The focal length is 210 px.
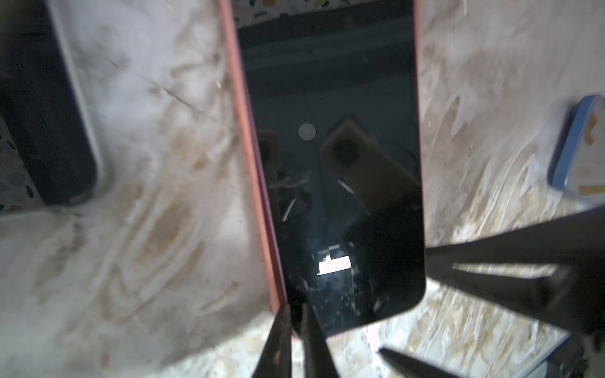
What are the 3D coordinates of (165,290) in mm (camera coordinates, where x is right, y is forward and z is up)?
(-55, 88, -36)

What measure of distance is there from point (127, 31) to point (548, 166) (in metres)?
0.279

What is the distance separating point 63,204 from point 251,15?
3.31 inches

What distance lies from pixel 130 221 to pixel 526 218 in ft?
0.873

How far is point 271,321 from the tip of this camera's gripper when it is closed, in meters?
0.020

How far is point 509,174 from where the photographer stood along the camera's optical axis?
0.512 feet

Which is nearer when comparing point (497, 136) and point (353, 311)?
point (353, 311)

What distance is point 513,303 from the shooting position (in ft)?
0.346

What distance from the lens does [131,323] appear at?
0.085m

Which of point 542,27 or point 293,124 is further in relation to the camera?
point 542,27

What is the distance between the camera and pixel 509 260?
0.086 metres

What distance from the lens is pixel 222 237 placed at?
0.092 metres

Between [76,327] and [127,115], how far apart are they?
0.249ft

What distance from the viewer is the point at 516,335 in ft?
0.671

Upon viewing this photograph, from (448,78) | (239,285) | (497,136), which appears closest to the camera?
(239,285)

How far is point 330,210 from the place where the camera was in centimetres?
9.2

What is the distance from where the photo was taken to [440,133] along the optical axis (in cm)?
12.5

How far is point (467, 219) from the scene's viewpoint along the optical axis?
148 millimetres

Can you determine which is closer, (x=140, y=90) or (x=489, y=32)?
(x=140, y=90)

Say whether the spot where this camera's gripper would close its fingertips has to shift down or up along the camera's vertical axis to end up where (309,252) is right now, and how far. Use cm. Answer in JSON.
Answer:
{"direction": "up", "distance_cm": 2.9}

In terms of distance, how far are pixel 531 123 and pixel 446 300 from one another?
135 millimetres

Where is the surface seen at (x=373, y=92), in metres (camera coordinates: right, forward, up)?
(0.032, 0.089, 0.042)

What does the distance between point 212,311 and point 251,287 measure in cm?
1.9

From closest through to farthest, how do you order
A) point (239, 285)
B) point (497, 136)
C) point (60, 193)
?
1. point (60, 193)
2. point (239, 285)
3. point (497, 136)

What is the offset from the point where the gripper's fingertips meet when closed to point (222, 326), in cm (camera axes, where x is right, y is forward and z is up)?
(-3.4, 0.5, -0.5)

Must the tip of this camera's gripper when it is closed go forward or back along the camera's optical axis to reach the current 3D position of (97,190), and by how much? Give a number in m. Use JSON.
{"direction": "back", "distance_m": 0.020}

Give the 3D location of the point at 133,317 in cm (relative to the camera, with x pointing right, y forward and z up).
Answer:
(-6.6, 8.5, -4.5)
